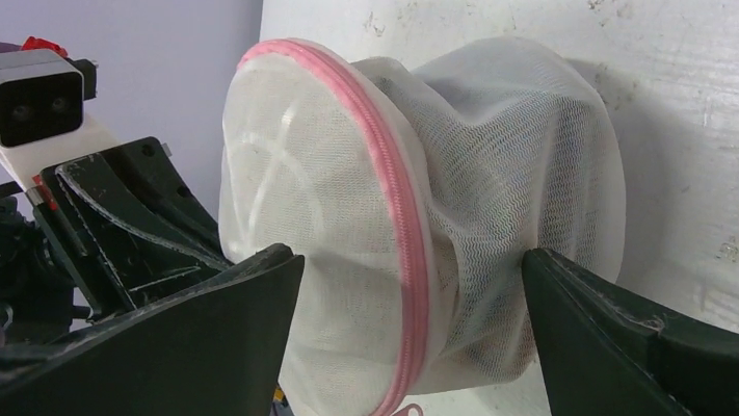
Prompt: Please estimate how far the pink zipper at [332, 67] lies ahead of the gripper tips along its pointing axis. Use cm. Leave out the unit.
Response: 4.4

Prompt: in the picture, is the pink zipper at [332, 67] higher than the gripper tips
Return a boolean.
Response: true

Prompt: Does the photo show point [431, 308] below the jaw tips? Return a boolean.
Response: true

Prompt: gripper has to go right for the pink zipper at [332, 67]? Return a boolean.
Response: false

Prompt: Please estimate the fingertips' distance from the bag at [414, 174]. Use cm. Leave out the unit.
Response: 3.0

